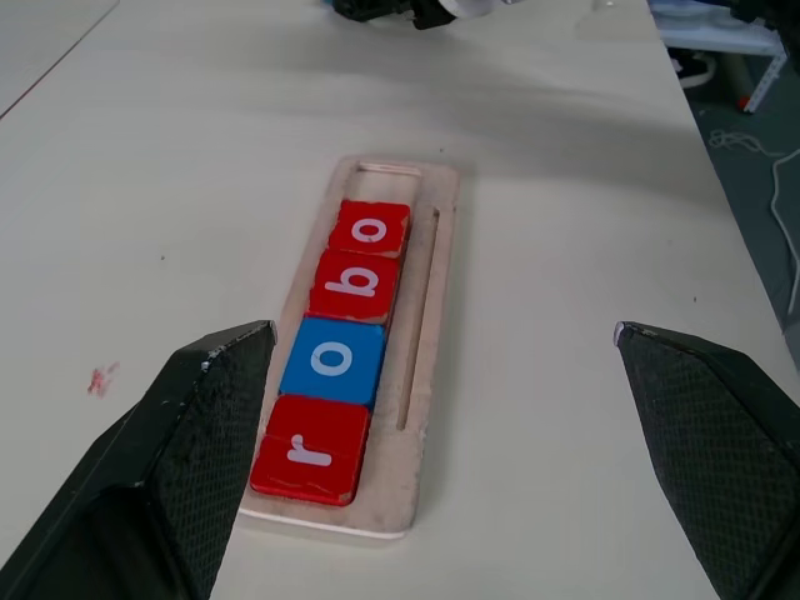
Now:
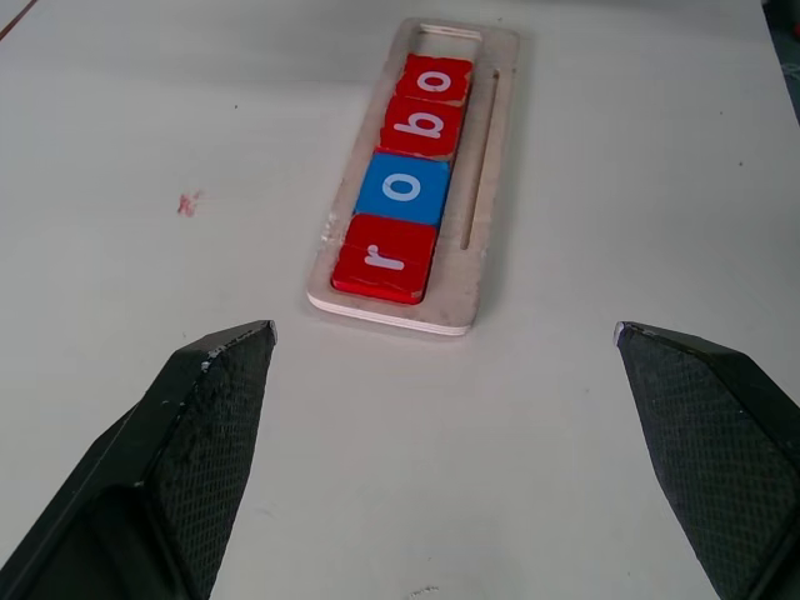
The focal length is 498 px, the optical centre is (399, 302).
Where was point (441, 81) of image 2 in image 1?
[377, 230]
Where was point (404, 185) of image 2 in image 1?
[334, 356]
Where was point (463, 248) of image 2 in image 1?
[399, 428]
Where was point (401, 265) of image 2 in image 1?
[329, 459]
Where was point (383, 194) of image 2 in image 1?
[311, 368]
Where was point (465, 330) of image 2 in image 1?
[403, 533]
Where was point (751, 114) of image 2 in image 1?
[699, 244]
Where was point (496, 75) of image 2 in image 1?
[436, 215]
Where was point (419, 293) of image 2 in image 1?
[348, 494]
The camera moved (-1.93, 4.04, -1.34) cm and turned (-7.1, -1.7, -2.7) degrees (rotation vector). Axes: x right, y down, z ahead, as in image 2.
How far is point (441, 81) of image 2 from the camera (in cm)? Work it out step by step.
Same point in image 1: (377, 230)
Lens distortion: small
With the camera's turn undone = (377, 230) rotated by (7.1, 1.7, 2.7) degrees = (396, 165)
Shift in y = 165 − 81 = 84 px
Pixels from centre = 165 − 302 = -137 px
Depth = (focal length × move down − pixels from centre × move ahead) / shift = (498 × 4.04 − (-137) × (-1.34)) / 84 = (2011.92 − 183.58) / 84 = 1828.34 / 84 = 21.8 cm
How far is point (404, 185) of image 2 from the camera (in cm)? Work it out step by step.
Same point in image 1: (334, 356)
Lens distortion: small
With the camera's turn undone = (334, 356) rotated by (7.1, 1.7, 2.7) degrees = (348, 291)
Shift in y = 291 − 185 = 106 px
Pixels from centre = 291 − 302 = -11 px
Depth = (focal length × move down − pixels from centre × move ahead) / shift = (498 × 4.04 − (-11) × (-1.34)) / 106 = (2011.92 − 14.74) / 106 = 1997.18 / 106 = 18.8 cm
